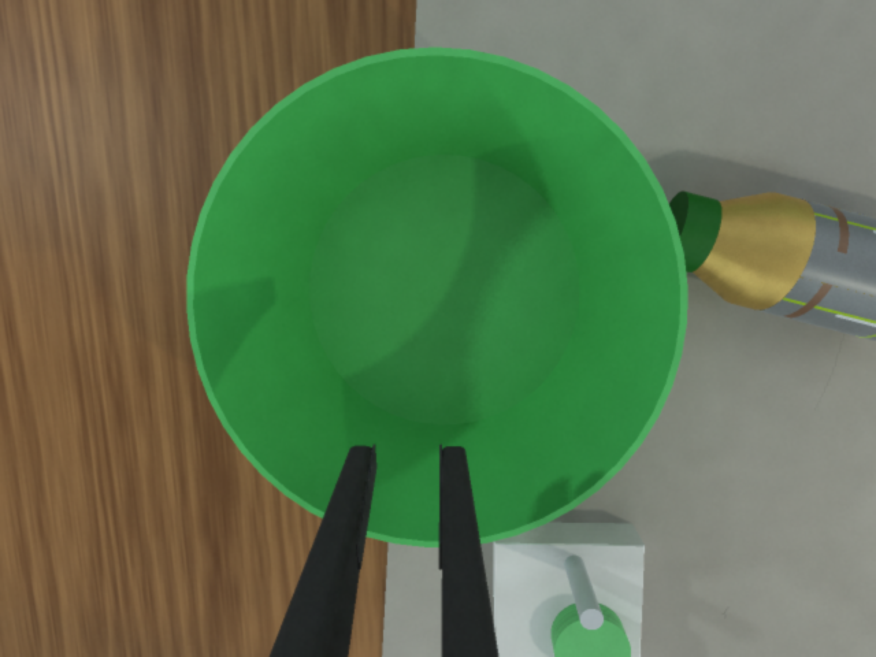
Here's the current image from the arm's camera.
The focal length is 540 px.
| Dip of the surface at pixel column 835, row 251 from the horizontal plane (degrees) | 10° |
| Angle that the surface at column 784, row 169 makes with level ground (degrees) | 0° |
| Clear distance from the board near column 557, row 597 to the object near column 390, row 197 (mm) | 45 millimeters |
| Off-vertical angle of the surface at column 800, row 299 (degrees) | 48° |
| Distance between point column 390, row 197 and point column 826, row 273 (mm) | 172 millimeters |
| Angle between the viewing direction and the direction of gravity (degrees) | 9° |
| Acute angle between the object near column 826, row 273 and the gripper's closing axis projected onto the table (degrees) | 14° |
